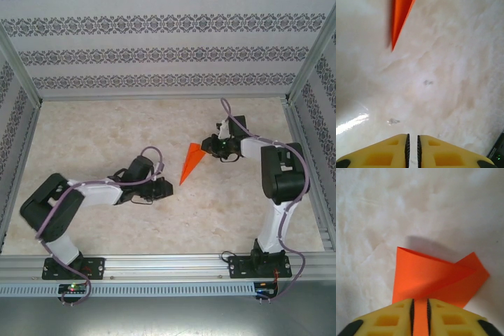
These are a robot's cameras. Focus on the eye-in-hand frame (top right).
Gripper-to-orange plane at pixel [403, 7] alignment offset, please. Translate 8 millimeters left and 67 millimeters up.
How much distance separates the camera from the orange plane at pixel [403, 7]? 125 millimeters or so.
